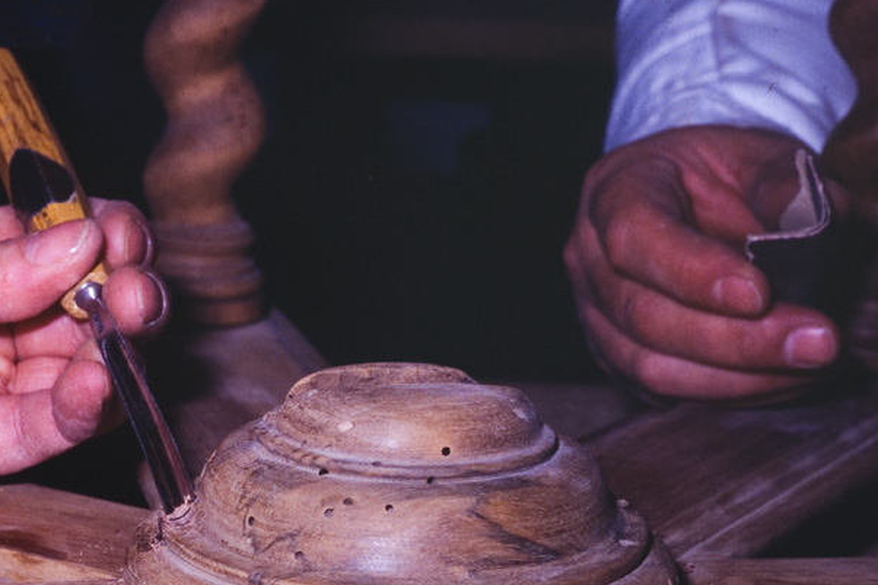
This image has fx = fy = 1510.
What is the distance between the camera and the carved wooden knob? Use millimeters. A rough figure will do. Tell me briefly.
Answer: The carved wooden knob sits about 472 millimeters away.
